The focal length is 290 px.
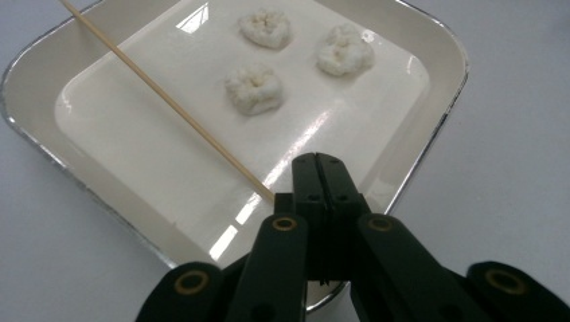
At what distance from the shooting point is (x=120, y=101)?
0.421 ft

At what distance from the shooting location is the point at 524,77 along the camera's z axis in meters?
0.149

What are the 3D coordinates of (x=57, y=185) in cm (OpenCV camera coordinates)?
(-9.0, 1.0, 11.3)

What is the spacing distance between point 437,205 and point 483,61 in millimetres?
90

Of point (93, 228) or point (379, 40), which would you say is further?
point (379, 40)

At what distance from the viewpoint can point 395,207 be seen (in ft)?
0.373

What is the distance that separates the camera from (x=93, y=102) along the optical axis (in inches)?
5.01

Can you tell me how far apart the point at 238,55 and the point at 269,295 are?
0.120 metres

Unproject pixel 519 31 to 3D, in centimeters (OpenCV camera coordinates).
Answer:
(13.2, -7.3, 16.3)

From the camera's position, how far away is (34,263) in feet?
0.334

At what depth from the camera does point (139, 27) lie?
144 millimetres

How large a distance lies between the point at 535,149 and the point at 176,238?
159mm

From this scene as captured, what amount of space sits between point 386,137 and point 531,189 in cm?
6.5

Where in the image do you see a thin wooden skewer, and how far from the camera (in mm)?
(170, 101), 129 mm

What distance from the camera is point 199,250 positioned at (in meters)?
0.104

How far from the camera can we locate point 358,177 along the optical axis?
11.9cm

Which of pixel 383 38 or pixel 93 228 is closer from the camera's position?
pixel 93 228

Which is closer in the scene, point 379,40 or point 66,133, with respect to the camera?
point 66,133
